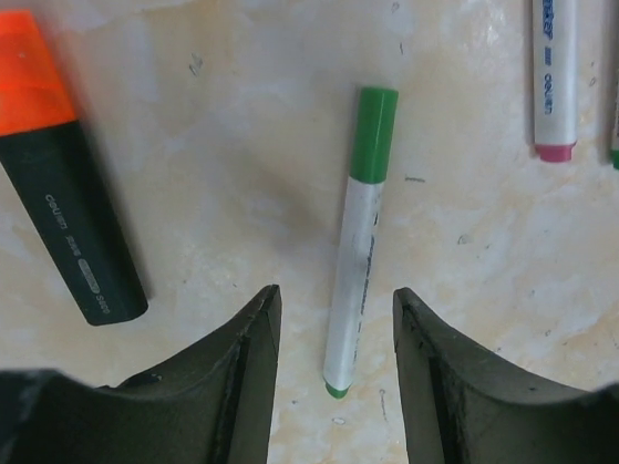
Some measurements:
Looking at the picture, what's the actual width of the green cap @ (373, 124) in cm?
Approximately 1.2 centimeters.
Along its longest axis, how long is the green cap @ (373, 124) in cm?
It's about 3.0 centimeters long.
Say how far the orange-capped highlighter @ (24, 105) is from the green cap @ (373, 124). (Unit: cm)
Looks like 10.6 centimeters.
